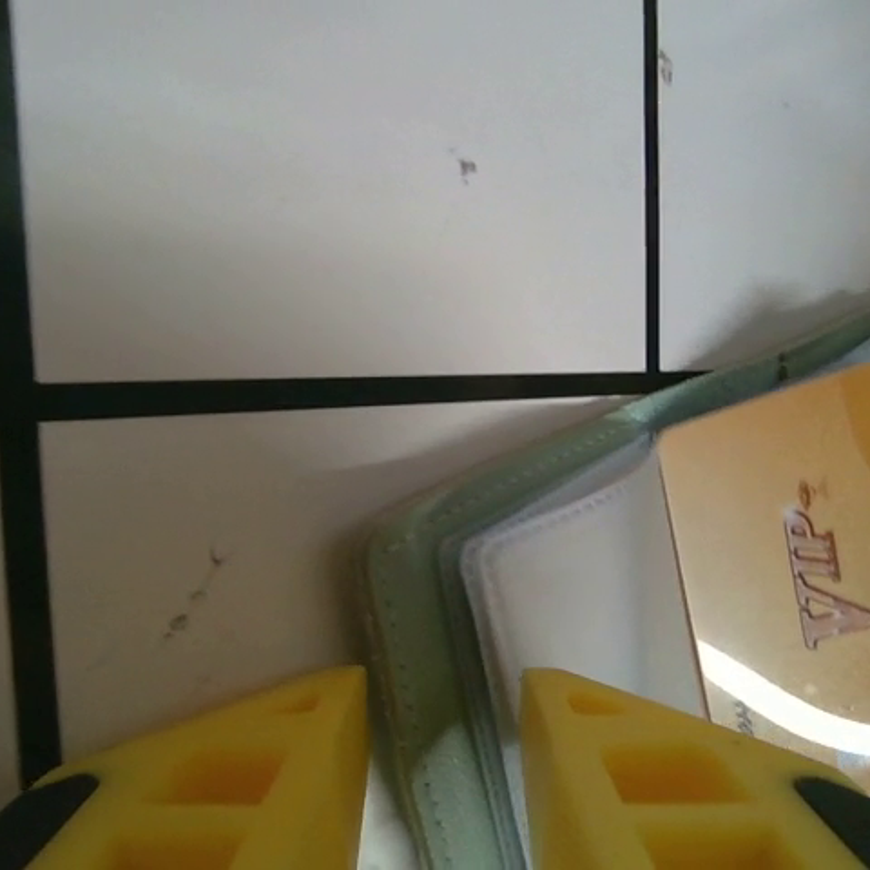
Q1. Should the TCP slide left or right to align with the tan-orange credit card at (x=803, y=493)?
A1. right

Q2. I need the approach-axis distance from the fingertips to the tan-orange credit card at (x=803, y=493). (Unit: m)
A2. 0.043

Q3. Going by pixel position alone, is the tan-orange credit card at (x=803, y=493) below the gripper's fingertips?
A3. no

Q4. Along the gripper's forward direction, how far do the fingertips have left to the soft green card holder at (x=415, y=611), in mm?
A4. 5

